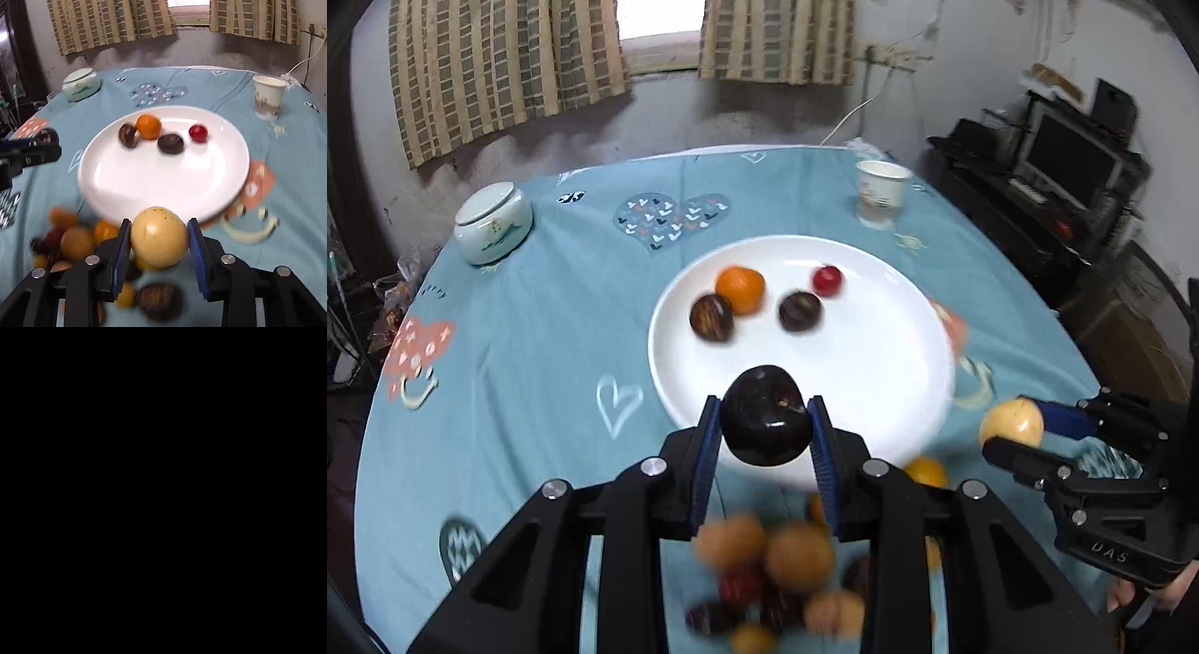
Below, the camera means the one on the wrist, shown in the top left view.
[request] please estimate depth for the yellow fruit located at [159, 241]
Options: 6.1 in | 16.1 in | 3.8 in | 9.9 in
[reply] 3.8 in
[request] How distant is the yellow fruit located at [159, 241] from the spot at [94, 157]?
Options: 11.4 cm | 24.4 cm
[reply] 24.4 cm
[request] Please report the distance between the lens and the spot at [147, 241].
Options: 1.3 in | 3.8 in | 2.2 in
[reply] 3.8 in
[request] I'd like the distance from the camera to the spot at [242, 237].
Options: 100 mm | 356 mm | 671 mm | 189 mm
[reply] 189 mm
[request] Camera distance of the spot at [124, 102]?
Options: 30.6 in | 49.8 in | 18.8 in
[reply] 18.8 in
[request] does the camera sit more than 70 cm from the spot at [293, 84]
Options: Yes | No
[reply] No
